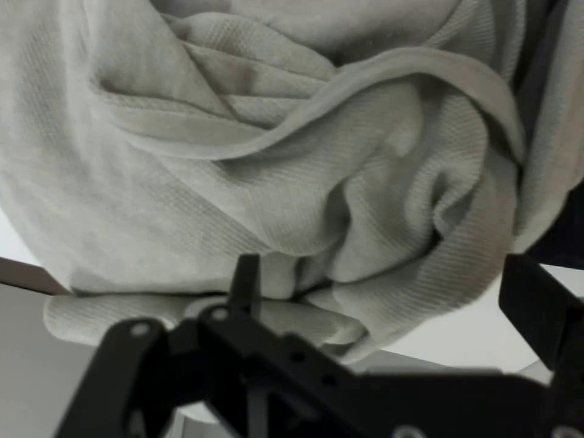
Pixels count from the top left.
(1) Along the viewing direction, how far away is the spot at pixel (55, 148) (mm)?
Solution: Around 227 millimeters
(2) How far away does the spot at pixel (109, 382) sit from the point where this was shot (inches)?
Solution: Around 3.6 inches
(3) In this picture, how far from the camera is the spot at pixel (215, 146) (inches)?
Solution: Around 7.5 inches
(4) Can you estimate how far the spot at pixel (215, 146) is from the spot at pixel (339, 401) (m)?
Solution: Around 0.136 meters
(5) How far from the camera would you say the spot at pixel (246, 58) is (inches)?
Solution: Around 8.5 inches
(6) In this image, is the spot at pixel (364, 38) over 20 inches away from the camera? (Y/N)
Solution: N
